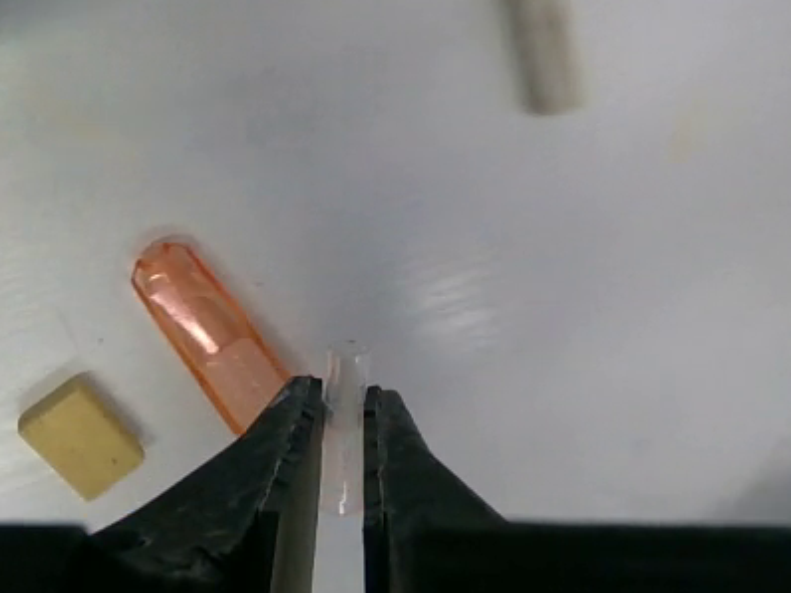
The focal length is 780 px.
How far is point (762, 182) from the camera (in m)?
0.324
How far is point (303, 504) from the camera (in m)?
0.093
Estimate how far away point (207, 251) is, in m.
0.243
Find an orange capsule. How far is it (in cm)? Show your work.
Location: (207, 327)
Edges: (178, 351), (241, 306)
Span in the image = √((241 − 178)² + (351 − 306)²) = 77 px
Actual span ≈ 2.4 cm
Distance = focal length × actual span ÷ span in the image = 780 × 2.4 ÷ 77 = 24.3 cm
